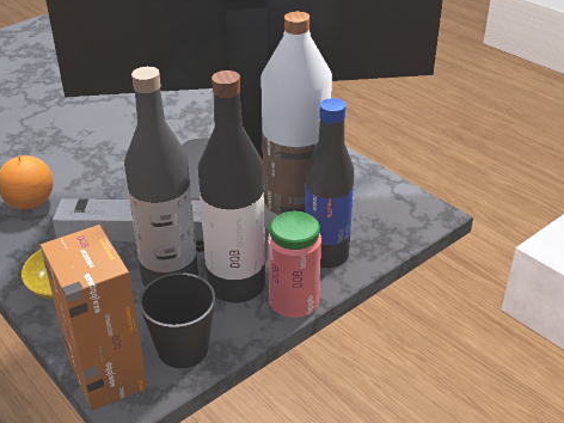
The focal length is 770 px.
From the lens, the cup near (177, 308) is about 92.5 cm away.
Checking the bottle near (290, 116) against the surface at (32, 22), the farther from the camera turns out to be the surface at (32, 22).
In the real scene, the surface at (67, 68) and the cup near (177, 308) are separated by 39.7 cm, point to point.
In the depth comparison of the surface at (34, 140) and the surface at (233, 176), the closer one is the surface at (233, 176).
The segment joining the surface at (23, 178) and the bottle near (290, 116) has a length of 41.0 cm.
In camera coordinates, the surface at (379, 59) has a depth of 111.6 cm.
The additional distance from the camera to the surface at (492, 170), beyond the surface at (23, 178), is 176.9 cm.
The distance between the lens and the surface at (67, 68) is 107.5 cm.
